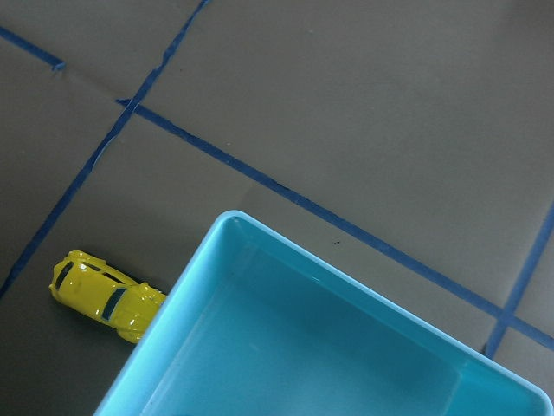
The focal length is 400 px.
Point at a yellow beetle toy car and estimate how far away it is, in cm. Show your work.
Location: (87, 285)
Edges: (90, 317), (116, 270)
Size in pixels = sqrt((116 - 90)^2 + (317 - 270)^2) = 54 px
True size: about 4.3 cm
Distance = focal length * true size / size in pixels = 400 * 4.3 / 54 = 31.9 cm
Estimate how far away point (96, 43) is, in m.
0.419
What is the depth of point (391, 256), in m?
0.370
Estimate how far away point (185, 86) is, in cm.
40.8
